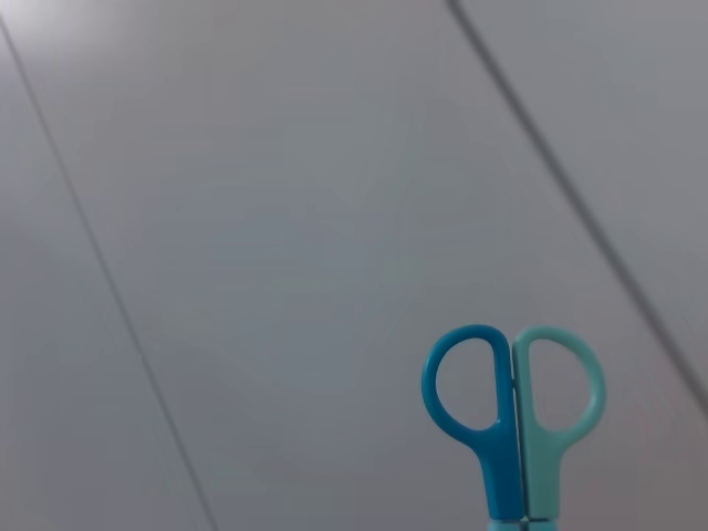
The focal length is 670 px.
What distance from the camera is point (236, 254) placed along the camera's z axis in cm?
56.4

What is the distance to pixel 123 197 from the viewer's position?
0.63 metres

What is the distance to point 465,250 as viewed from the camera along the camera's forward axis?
0.49 metres

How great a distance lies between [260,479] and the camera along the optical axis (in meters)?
0.52

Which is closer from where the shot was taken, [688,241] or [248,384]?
[688,241]

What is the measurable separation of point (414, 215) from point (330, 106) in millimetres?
122

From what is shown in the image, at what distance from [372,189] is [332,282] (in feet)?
0.26

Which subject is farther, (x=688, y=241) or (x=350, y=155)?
(x=350, y=155)

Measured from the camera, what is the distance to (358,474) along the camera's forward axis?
47.6cm

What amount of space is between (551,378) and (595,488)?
74 millimetres

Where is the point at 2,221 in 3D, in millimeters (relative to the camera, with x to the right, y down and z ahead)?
(-367, -46, 693)

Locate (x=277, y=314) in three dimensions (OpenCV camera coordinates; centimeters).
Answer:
(-6.7, 3.8, 53.3)

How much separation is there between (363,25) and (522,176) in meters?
0.19

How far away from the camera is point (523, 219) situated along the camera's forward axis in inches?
18.94

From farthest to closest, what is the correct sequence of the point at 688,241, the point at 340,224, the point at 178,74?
1. the point at 178,74
2. the point at 340,224
3. the point at 688,241

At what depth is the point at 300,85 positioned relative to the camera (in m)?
0.57

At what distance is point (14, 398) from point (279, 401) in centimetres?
31.3

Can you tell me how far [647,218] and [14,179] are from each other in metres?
0.60

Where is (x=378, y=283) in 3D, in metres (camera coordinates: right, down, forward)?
(0.013, 0.013, 0.505)

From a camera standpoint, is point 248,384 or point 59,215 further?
point 59,215

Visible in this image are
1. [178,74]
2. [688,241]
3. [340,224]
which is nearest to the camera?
[688,241]

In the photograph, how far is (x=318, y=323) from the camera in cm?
51.5

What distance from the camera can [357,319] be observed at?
1.646ft
